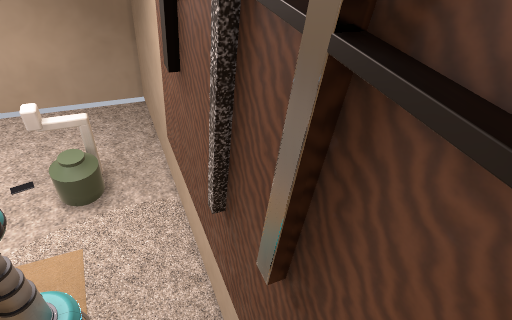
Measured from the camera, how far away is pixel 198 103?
961 millimetres

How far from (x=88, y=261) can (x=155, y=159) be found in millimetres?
1104

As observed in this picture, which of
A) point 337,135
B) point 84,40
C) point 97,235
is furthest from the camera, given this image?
point 84,40

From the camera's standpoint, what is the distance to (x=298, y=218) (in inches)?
19.31

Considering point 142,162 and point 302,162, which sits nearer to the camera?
point 302,162

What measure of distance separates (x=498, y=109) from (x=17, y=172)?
3.320 m

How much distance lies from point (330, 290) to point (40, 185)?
2.868 meters

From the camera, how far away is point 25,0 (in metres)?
2.800

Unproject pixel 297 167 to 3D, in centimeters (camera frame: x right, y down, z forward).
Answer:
(5.3, 1.0, 40.9)

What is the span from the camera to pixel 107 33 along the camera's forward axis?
3232mm

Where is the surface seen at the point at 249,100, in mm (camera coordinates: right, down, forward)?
(-12, -112, 607)

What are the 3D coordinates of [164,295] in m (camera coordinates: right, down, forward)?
(-0.589, 0.871, 2.073)

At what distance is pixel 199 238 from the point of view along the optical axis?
223.0 cm

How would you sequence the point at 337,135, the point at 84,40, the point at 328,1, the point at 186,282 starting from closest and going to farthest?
the point at 328,1, the point at 337,135, the point at 186,282, the point at 84,40

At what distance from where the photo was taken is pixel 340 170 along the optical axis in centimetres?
39.4

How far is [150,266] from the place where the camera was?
7.260ft

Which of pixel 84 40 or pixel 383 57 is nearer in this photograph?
pixel 383 57

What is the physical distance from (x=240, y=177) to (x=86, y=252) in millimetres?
1977

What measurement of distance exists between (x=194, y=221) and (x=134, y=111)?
185.9 centimetres

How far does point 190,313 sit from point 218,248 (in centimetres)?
115.1

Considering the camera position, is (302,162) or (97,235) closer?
(302,162)

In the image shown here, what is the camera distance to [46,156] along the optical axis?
2900mm

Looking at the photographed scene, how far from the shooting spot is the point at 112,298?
2.024 meters
